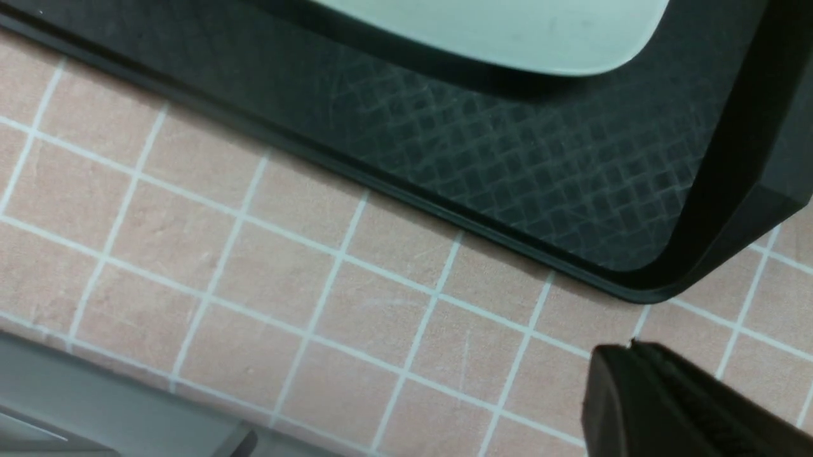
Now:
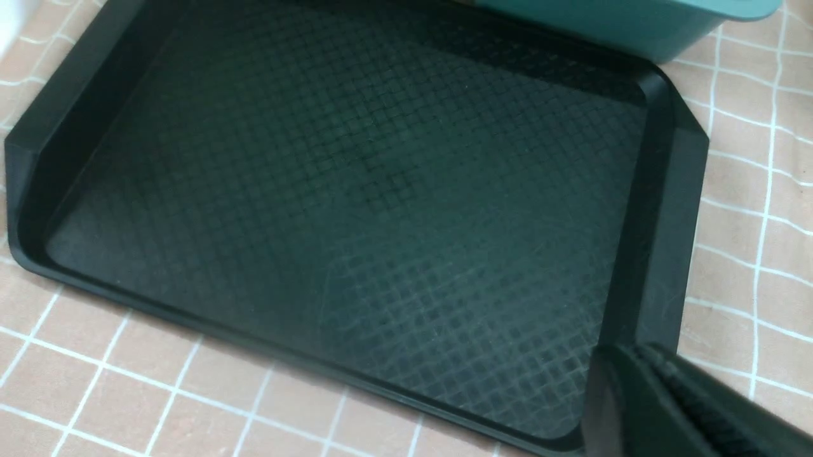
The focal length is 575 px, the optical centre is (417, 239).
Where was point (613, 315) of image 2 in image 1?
[737, 120]
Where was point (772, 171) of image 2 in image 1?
out of view
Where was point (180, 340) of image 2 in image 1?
[138, 106]
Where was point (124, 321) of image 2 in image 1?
[57, 73]
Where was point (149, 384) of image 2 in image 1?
[101, 164]
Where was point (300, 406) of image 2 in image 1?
[305, 208]
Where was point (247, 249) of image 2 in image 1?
out of view
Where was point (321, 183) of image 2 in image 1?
out of view
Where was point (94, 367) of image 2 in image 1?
[22, 135]
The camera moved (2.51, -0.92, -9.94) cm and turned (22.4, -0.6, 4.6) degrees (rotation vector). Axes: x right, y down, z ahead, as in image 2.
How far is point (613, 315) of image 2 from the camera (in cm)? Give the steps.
Same point in image 1: (737, 120)
Lens distortion: small
With the camera's turn undone = (737, 120) rotated by (-22.4, 0.6, -4.6) degrees = (740, 322)
Disparity in x = 740 - 613 = 127 px
Pixels from centre = 740 - 417 = 323 px
Depth = (focal length * move right - pixels from centre * move ahead) / disparity = (575 * 2.51 - 323 * (-9.94)) / 127 = (1443.25 - (-3210.62)) / 127 = 4653.87 / 127 = 36.6 cm
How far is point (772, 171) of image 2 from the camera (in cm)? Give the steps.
Same point in image 1: out of view, so can't triangulate
Depth by eye ~ 43.5 cm
